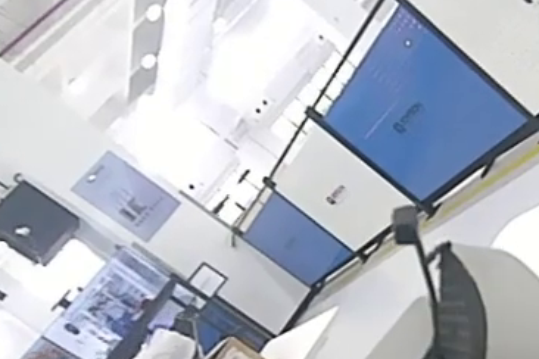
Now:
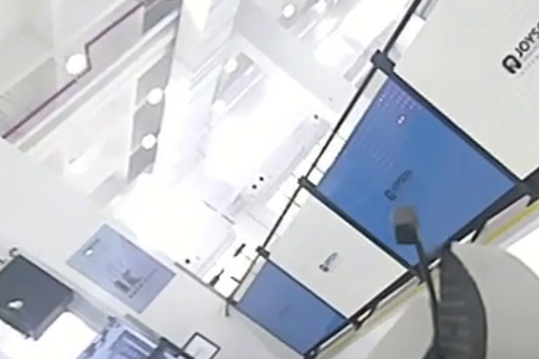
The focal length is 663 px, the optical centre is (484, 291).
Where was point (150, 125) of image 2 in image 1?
[150, 44]
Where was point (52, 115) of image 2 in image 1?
[48, 32]
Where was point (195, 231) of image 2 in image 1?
[198, 156]
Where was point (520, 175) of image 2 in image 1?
[533, 111]
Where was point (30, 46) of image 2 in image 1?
out of view
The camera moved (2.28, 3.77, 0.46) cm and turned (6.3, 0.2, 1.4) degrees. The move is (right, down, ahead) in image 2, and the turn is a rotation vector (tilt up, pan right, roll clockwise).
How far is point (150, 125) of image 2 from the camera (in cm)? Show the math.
Match in image 1: (150, 44)
Lens distortion: small
With the camera's turn undone = (150, 44) rotated by (-6.3, -0.2, -1.4) degrees = (153, 132)
Parallax in y = 132 - 125 = 7 px, too small to triangulate
Depth ~ 548.4 cm
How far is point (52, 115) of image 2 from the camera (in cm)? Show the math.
Match in image 1: (48, 32)
Lens distortion: too large to triangulate
Depth ~ 462.1 cm
